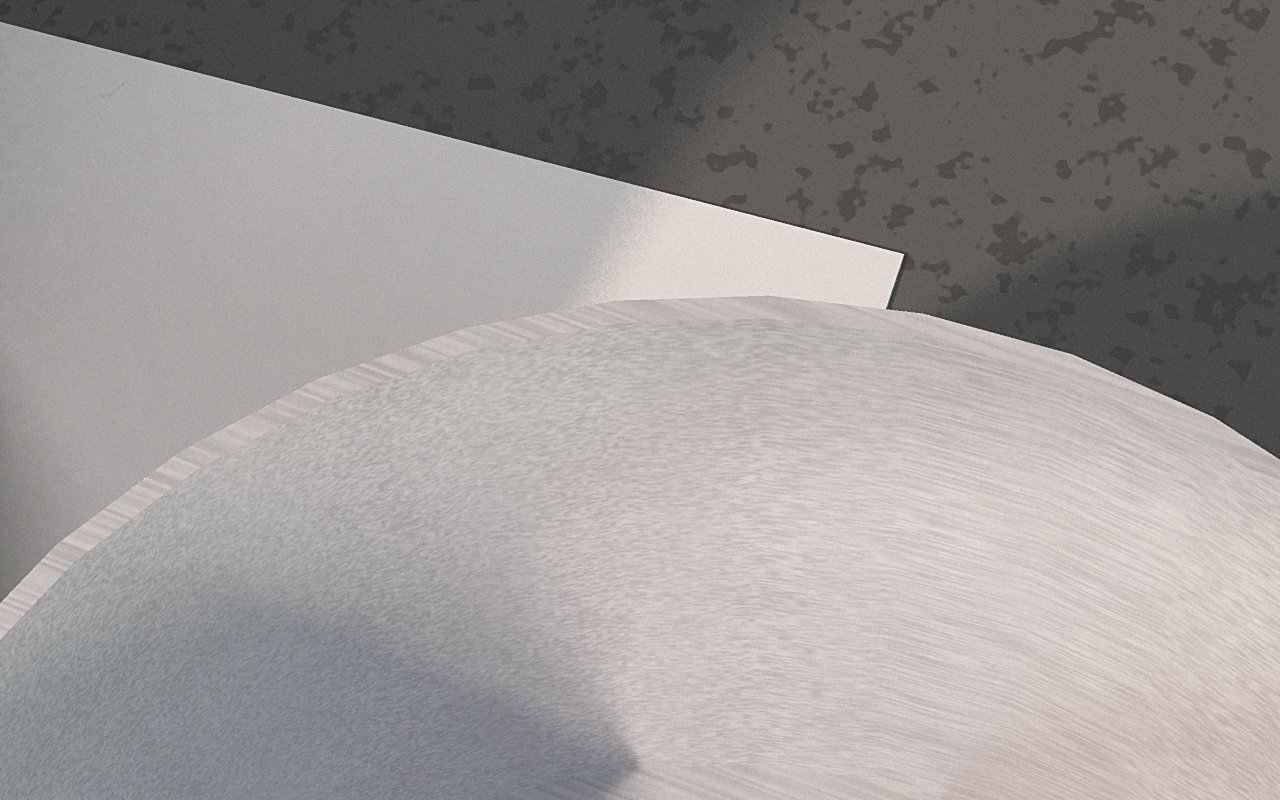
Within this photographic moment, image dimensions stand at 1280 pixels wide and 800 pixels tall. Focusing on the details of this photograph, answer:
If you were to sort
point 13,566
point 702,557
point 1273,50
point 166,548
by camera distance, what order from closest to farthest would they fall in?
point 166,548 → point 702,557 → point 13,566 → point 1273,50

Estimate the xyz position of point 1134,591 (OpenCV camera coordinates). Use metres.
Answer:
(0.059, 0.023, 0.524)

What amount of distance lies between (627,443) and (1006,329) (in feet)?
0.410

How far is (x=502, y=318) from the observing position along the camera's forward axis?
2.076 ft

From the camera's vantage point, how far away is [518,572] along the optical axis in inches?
21.31

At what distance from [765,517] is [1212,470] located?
0.065 meters

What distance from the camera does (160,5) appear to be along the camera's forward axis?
662 millimetres

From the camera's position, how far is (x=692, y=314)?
1.636ft

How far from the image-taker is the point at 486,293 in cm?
63.5

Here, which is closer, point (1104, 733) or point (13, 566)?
point (1104, 733)

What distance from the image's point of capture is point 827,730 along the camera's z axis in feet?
1.907

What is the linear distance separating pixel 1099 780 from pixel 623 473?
8.3 centimetres

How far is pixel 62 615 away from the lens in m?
0.488

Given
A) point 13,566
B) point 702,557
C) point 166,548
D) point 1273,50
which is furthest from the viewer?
point 1273,50

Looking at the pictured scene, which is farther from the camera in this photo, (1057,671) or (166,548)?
(1057,671)

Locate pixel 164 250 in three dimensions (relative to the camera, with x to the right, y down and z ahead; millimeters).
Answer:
(-69, -22, 639)

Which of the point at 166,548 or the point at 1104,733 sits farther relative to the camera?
the point at 1104,733

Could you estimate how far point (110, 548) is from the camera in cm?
48.7

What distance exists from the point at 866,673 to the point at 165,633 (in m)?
0.101

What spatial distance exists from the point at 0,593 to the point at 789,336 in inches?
6.16

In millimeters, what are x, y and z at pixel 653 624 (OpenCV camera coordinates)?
(2, 28, 559)

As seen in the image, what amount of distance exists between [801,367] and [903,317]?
0.049 ft

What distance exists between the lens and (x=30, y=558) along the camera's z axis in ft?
2.015
